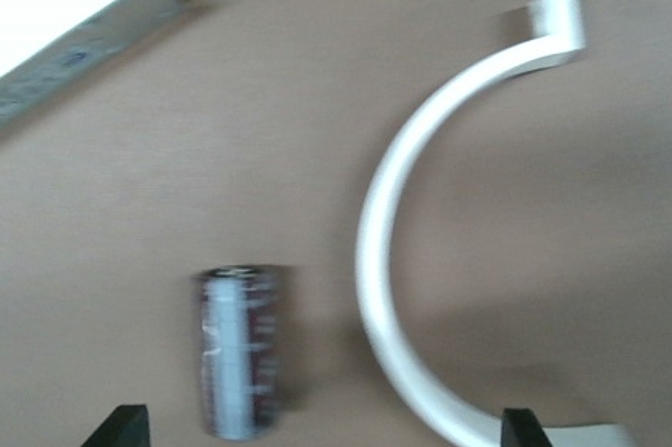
**Question:** Is the dark capacitor farther from the gripper's fingertips than 9 cm, taking the shortest straight path? Reply YES or NO.
**Answer:** NO

**Question:** In image coordinates, is the white curved bracket located right or left of the dark capacitor?
**Answer:** right

**Question:** In this photo, would you say the dark capacitor is down or up from the white curved bracket?
**Answer:** down

